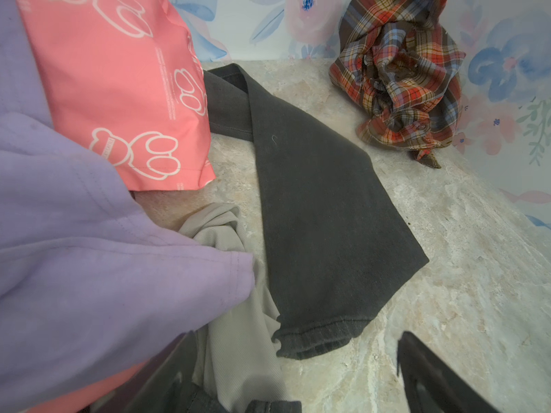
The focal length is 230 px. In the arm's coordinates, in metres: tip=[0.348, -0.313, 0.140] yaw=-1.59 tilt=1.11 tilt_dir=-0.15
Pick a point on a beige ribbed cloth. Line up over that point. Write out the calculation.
Beige ribbed cloth: pixel (238, 374)
Going straight down, the gripper lands at: (257, 367)
Offset right in the image ≈ -0.015 m
Offset up in the image ≈ -0.005 m
Image right, in the arm's axes = (cos(yaw), sin(yaw)) = (cos(-1.59), sin(-1.59)) = (-0.019, -1.000)
Image up, in the arm's axes = (-sin(yaw), cos(yaw)) = (1.000, -0.019)
Move = offset right * image right + offset up * image up = -0.015 * (-0.019, -1.000) + (-0.005) * (1.000, -0.019) = (-0.005, 0.015) m
Goal = tip + move = (0.348, -0.313) + (-0.005, 0.015) = (0.343, -0.298) m
Distance to move = sqrt((-0.005)^2 + 0.015^2) = 0.016 m
Lined up before moving (within 0.02 m)? 0.016 < 0.02, so yes
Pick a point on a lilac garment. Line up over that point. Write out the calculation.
Lilac garment: pixel (91, 284)
Going straight down, the gripper lands at: (257, 367)
Offset right in the image ≈ -0.109 m
Offset up in the image ≈ 0.034 m
Image right, in the arm's axes = (cos(yaw), sin(yaw)) = (cos(-1.59), sin(-1.59)) = (-0.019, -1.000)
Image up, in the arm's axes = (-sin(yaw), cos(yaw)) = (1.000, -0.019)
Move = offset right * image right + offset up * image up = -0.109 * (-0.019, -1.000) + 0.034 * (1.000, -0.019) = (0.036, 0.108) m
Goal = tip + move = (0.348, -0.313) + (0.036, 0.108) = (0.384, -0.205) m
Distance to move = sqrt(0.036^2 + 0.108^2) = 0.114 m
Lined up before moving (within 0.02 m)? 0.114 >= 0.02, so no
